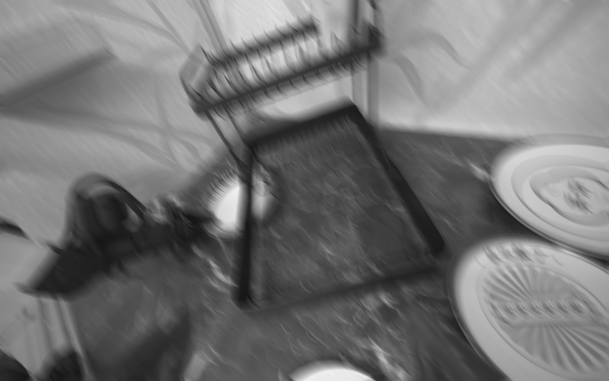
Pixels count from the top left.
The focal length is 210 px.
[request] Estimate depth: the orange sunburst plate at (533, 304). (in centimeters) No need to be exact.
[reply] Approximately 25 centimeters
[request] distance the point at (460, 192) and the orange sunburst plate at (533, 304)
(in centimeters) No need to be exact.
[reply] Approximately 17 centimeters
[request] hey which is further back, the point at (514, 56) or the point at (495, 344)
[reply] The point at (514, 56)
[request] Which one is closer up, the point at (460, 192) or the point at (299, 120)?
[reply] The point at (460, 192)
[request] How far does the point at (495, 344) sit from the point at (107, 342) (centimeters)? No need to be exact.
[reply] Approximately 61 centimeters
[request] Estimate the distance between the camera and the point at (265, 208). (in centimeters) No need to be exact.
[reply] Approximately 46 centimeters
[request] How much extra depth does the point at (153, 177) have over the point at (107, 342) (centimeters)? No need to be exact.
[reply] Approximately 26 centimeters
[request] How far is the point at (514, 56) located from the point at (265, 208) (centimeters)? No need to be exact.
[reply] Approximately 51 centimeters
